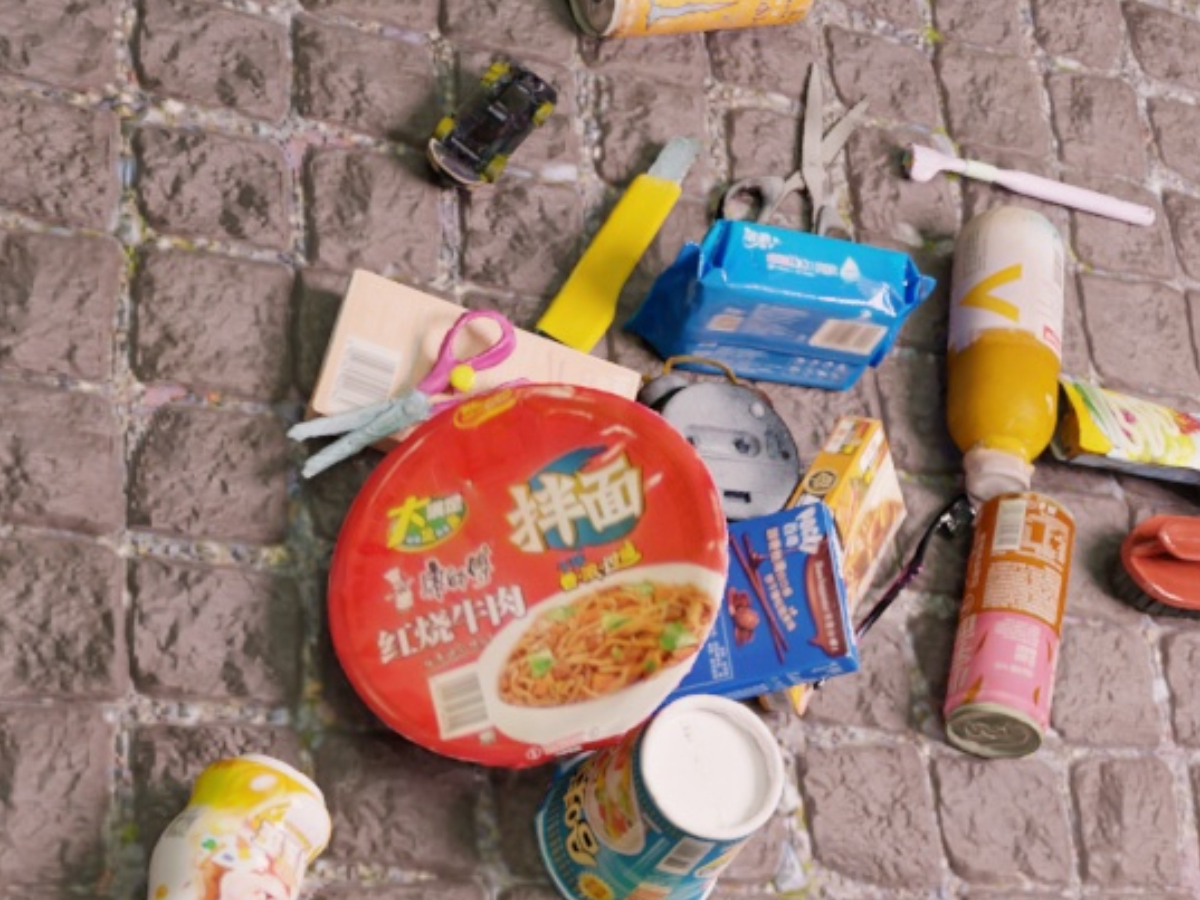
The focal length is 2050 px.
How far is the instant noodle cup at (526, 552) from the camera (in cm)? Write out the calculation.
Endpoints: (328, 575), (725, 575)
Real span ≈ 19.0 cm
Span in the image = 725 − 328 = 397 px
Depth = focal length × real span ÷ span in the image = 2050 × 19.0 ÷ 397 = 98.1 cm
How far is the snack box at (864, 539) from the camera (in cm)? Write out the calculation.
Endpoints: (870, 417), (793, 713)
Real span ≈ 16.3 cm
Span in the image = √((870 − 793)² + (713 − 417)²) = 306 px
Depth = focal length × real span ÷ span in the image = 2050 × 16.3 ÷ 306 = 109.2 cm
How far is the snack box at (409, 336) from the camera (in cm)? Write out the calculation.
Endpoints: (311, 393), (642, 373)
Real span ≈ 17.1 cm
Span in the image = √((642 − 311)² + (393 − 373)²) = 332 px
Depth = focal length × real span ÷ span in the image = 2050 × 17.1 ÷ 332 = 105.6 cm
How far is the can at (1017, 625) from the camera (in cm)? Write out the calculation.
Endpoints: (1029, 492), (990, 758)
Real span ≈ 15.1 cm
Span in the image = √((1029 − 990)² + (758 − 492)²) = 269 px
Depth = focal length × real span ÷ span in the image = 2050 × 15.1 ÷ 269 = 115.1 cm
